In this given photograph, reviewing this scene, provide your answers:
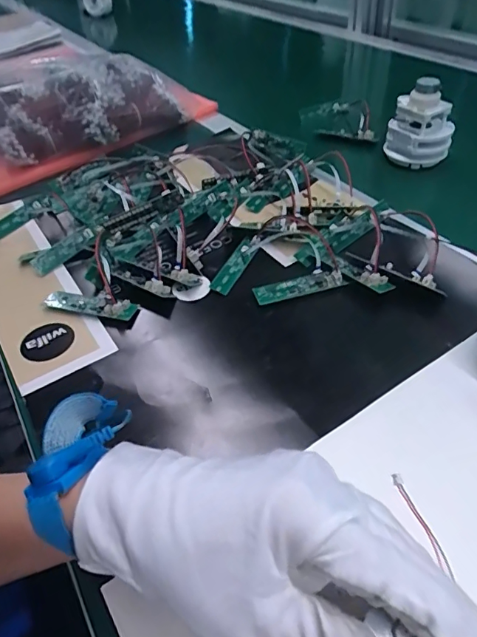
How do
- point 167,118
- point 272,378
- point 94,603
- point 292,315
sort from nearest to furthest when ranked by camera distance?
1. point 94,603
2. point 272,378
3. point 292,315
4. point 167,118

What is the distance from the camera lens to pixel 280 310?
0.383 m

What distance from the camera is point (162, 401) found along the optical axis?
0.324 m

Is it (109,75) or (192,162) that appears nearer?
(192,162)

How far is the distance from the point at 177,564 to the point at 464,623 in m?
0.091

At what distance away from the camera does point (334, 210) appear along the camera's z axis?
473mm

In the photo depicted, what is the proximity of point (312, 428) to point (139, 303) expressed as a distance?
0.184m

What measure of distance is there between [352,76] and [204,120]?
581 millimetres

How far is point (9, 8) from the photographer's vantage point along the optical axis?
160.1 cm

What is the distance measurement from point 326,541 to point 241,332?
0.232 metres

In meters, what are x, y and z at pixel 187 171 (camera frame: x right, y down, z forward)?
(-0.060, -0.173, 0.545)

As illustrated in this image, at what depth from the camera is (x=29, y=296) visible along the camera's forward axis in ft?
1.378

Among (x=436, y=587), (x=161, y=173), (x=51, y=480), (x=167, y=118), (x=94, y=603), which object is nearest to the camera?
(x=436, y=587)

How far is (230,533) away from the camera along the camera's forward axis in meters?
0.154

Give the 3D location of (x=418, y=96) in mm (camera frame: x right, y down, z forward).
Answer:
(200, -246, 515)

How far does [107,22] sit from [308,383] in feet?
5.092

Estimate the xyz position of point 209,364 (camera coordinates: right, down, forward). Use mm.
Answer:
(-22, 34, 346)

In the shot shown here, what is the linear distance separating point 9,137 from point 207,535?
0.572 m

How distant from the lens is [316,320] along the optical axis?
377 millimetres

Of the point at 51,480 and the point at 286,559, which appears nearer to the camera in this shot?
the point at 286,559

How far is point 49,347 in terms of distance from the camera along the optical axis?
374 mm

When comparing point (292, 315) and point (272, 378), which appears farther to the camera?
point (292, 315)

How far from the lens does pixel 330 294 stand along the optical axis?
391mm
